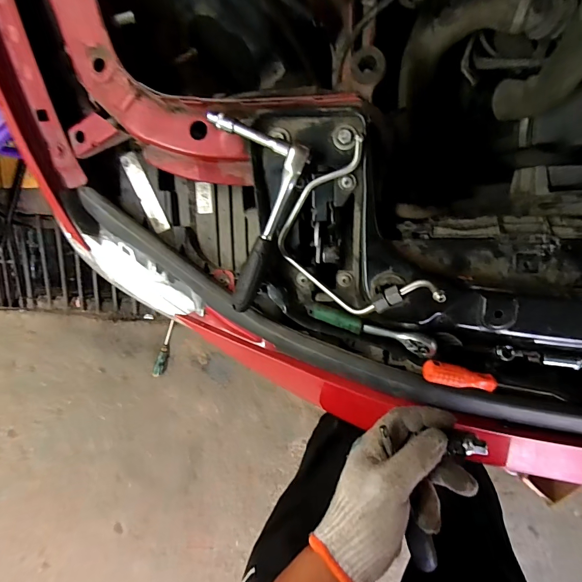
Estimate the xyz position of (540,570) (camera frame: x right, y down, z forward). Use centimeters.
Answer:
(74.2, 82.9, 107.3)

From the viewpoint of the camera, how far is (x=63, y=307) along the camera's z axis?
4.621ft

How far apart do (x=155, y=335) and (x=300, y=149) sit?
3.691 feet

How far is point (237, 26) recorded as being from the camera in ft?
1.511

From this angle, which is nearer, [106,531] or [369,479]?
[369,479]

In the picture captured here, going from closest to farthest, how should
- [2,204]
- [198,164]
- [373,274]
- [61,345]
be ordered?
[373,274], [198,164], [2,204], [61,345]

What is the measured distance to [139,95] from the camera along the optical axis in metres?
0.402

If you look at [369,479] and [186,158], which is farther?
[186,158]

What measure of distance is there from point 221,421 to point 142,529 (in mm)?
548

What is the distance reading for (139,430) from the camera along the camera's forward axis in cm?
136.3

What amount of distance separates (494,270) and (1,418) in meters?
1.825

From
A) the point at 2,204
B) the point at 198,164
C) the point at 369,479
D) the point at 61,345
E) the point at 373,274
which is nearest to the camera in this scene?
the point at 369,479

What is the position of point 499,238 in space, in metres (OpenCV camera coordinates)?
(0.229, -0.058, 0.391)

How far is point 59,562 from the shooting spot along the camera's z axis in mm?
1527

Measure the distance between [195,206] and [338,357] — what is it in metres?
0.269

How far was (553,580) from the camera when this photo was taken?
1065 mm

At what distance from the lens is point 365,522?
29.8 centimetres

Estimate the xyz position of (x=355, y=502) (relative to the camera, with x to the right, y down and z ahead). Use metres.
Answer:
(0.054, 0.177, 0.307)

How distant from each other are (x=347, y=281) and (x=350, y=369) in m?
0.106

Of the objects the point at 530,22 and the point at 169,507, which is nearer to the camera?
the point at 530,22

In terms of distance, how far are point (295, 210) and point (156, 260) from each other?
19.8 centimetres

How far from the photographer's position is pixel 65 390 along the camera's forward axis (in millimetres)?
1438

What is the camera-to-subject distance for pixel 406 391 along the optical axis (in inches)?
16.76
